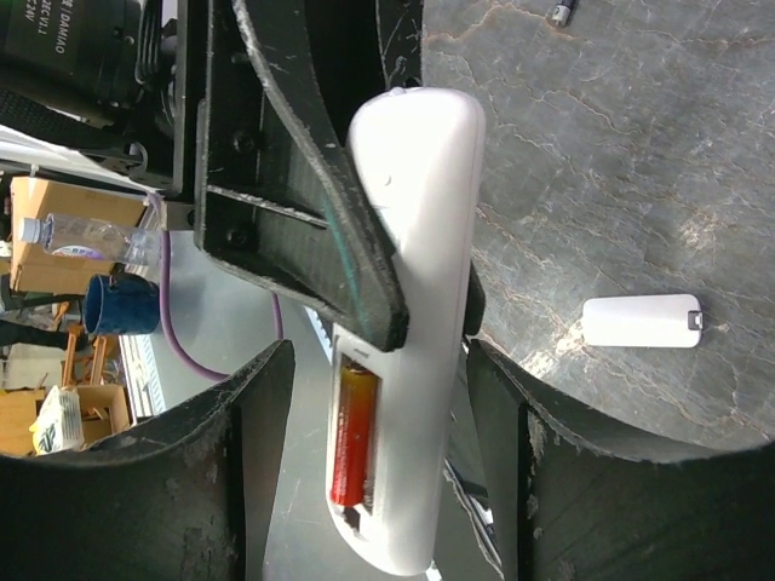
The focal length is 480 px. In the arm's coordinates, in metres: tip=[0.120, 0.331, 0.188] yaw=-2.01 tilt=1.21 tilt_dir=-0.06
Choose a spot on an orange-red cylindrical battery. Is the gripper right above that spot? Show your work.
Orange-red cylindrical battery: at (359, 384)
Going straight down, the gripper lands at: (378, 349)
Error right in the image ≈ 0.006 m, after correcting for the viewing angle (in raw pixels, the point is left of the landing spot)
Error up in the image ≈ -0.010 m
Image right, in the arm's axes = (cos(yaw), sin(yaw)) = (cos(-2.01), sin(-2.01)) = (-0.425, -0.905)
Image up, in the arm's axes = (-sin(yaw), cos(yaw)) = (0.905, -0.425)
Move = error right × image right + error up × image up = 0.006 × (-0.425, -0.905) + (-0.010) × (0.905, -0.425) = (-0.012, -0.001) m
Target = tip + move = (0.120, 0.331) + (-0.012, -0.001) = (0.108, 0.330) m
Length of the move = √((-0.012)² + (-0.001)²) = 0.012 m
Lined up (within 0.02 m)? 0.012 < 0.02, so yes
